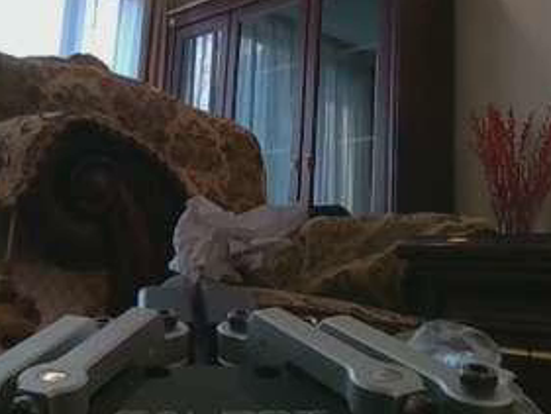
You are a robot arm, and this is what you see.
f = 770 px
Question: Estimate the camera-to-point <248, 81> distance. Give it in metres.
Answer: 3.77m

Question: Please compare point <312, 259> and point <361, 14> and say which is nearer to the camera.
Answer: Point <312, 259>

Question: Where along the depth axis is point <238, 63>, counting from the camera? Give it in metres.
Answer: 3.81m

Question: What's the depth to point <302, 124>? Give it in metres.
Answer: 3.39m

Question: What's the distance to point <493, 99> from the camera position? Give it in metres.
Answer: 3.29m

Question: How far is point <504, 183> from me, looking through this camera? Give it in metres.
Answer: 2.99m

